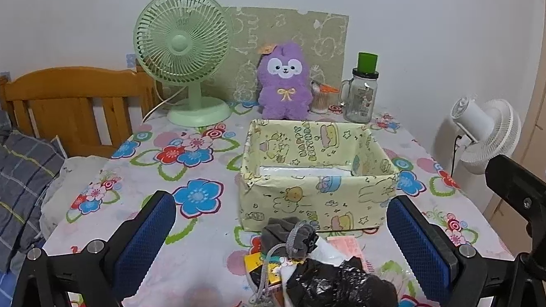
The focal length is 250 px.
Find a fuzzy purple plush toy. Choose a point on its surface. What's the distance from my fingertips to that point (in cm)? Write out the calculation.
Where the fingertips would meet: at (279, 186), depth ≈ 13.1 cm
Fuzzy purple plush toy: at (283, 73), depth ≈ 64.7 cm
Forward = object depth - fingertip depth = 64.7 - 13.1 = 51.6 cm
Right of the fingertips ≈ 0.7 cm
Down from the fingertips ≈ -15.6 cm
Straight-line distance = √(forward² + right² + down²) = √(51.6² + 0.7² + (-15.6)²) = 53.9 cm
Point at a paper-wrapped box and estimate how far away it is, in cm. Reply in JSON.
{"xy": [335, 203], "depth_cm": 29.4}
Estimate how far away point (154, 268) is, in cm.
24.3
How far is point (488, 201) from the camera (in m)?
1.08
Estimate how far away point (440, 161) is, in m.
0.93
